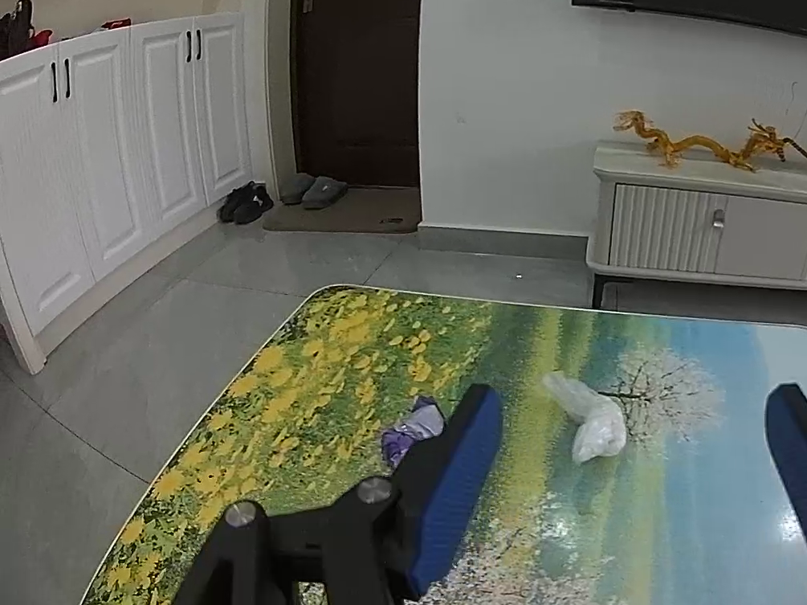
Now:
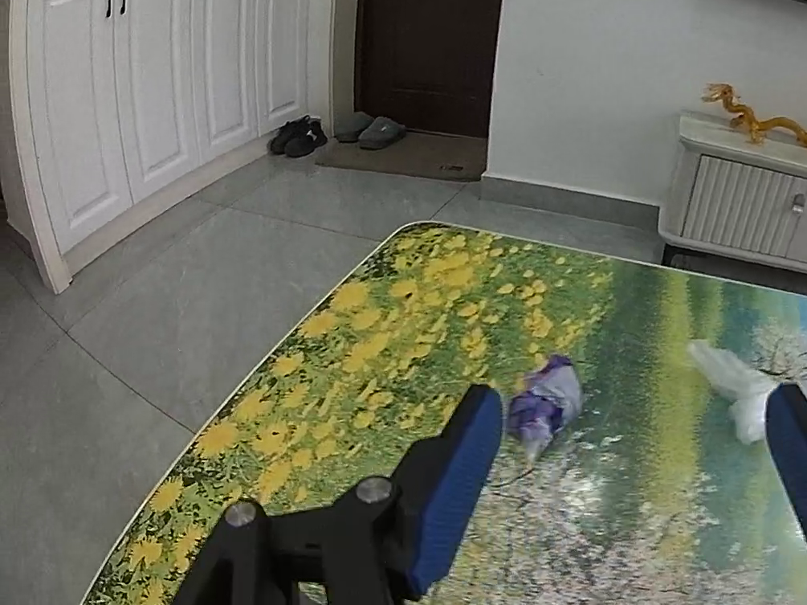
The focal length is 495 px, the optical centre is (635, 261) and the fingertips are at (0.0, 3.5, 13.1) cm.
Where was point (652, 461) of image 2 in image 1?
[505, 483]
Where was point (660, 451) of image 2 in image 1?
[512, 474]
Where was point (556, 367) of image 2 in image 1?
[421, 406]
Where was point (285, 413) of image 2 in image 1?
[218, 460]
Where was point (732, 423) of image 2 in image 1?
[572, 444]
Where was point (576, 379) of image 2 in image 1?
[439, 416]
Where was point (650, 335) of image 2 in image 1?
[518, 371]
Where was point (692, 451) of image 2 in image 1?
[542, 473]
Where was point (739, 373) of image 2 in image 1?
[585, 398]
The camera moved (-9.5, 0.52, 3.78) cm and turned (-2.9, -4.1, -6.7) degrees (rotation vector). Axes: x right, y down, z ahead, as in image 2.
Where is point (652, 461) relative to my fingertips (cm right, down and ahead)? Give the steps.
In image 1: (505, 483)
Lens distortion: too large to triangulate
Depth ≈ 28.7 cm
Right of the camera ≈ 1.1 cm
Down from the camera ≈ 12.3 cm
Offset = (right, down, depth) − fingertips = (1.1, 12.3, 28.7) − (0.0, 3.5, 13.1) = (1.1, 8.8, 15.6) cm
Between the fingers? no
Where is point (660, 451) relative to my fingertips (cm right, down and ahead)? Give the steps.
In image 1: (512, 474)
Lens distortion: too large to triangulate
Depth ≈ 29.5 cm
Right of the camera ≈ 1.6 cm
Down from the camera ≈ 11.9 cm
Offset = (right, down, depth) − fingertips = (1.6, 11.9, 29.5) − (0.0, 3.5, 13.1) = (1.6, 8.4, 16.4) cm
Between the fingers? no
